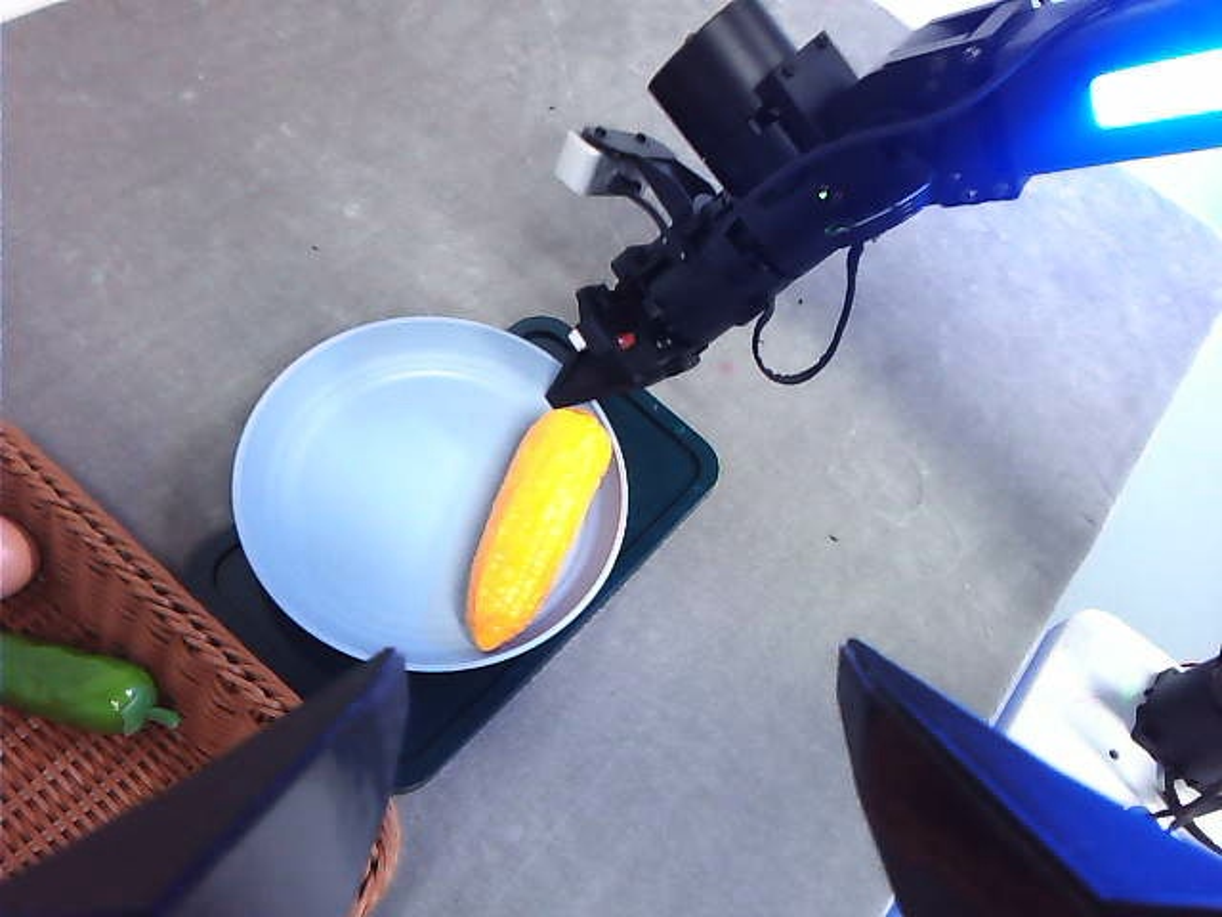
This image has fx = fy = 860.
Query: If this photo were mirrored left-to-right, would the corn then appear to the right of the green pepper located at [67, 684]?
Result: No
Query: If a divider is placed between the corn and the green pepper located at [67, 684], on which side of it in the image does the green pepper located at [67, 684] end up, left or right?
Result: Left
